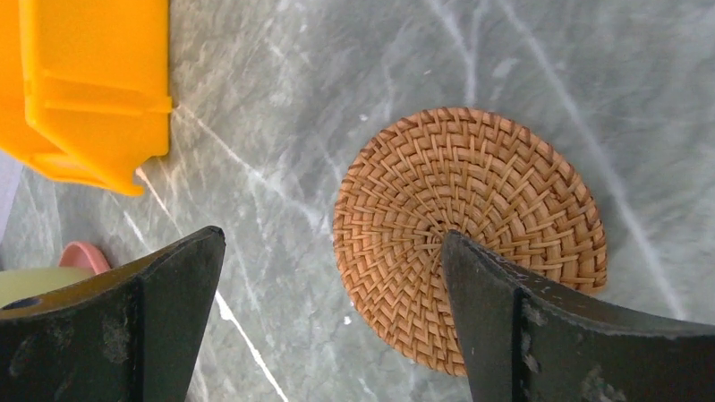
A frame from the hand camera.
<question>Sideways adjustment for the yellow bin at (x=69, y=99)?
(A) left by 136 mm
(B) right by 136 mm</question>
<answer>(A) left by 136 mm</answer>
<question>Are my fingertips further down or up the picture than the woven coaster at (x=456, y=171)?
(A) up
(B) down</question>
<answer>(B) down</answer>
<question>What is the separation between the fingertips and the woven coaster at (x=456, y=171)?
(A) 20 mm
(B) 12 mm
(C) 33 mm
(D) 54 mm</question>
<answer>(D) 54 mm</answer>
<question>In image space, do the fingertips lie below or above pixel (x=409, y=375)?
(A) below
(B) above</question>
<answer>(B) above</answer>
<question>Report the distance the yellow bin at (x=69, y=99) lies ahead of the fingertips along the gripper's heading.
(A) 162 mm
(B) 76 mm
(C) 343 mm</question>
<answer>(B) 76 mm</answer>
